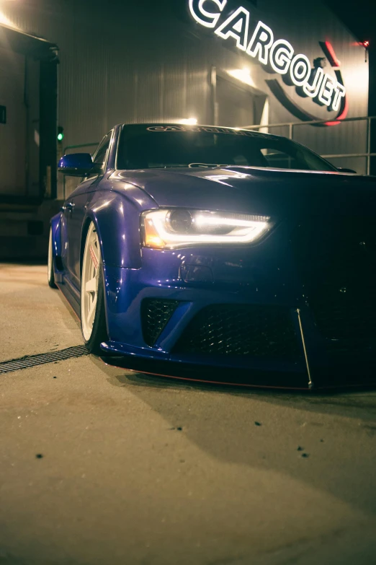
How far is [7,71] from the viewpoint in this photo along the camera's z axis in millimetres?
10750

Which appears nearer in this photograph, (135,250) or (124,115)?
(135,250)

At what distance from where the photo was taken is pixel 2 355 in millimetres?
3363

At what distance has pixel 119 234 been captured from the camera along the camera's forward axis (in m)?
2.88

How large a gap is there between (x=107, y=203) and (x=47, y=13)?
30.3 feet

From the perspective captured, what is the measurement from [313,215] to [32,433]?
4.66 feet

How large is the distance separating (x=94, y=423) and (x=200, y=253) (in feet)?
2.65

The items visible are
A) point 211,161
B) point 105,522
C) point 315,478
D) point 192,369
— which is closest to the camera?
point 105,522

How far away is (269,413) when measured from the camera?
2459mm

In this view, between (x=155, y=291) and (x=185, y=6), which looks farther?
(x=185, y=6)

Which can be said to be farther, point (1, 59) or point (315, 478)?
point (1, 59)

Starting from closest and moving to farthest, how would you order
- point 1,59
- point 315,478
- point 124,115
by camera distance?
point 315,478 → point 1,59 → point 124,115

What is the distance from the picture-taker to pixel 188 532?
1527mm

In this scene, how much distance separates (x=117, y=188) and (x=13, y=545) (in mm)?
2002

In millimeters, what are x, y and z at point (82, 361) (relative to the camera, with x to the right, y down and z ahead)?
(-545, 405, 3316)

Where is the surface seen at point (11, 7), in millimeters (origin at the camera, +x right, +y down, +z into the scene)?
(-2833, -4397, 10289)

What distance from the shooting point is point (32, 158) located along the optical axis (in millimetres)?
11094

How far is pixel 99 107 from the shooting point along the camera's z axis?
41.1 feet

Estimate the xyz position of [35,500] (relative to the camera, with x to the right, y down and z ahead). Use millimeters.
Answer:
(-401, 573, 1690)

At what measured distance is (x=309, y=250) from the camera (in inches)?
104

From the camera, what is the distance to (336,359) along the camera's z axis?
8.59 ft

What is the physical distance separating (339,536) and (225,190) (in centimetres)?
161

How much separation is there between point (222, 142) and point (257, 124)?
15.0m
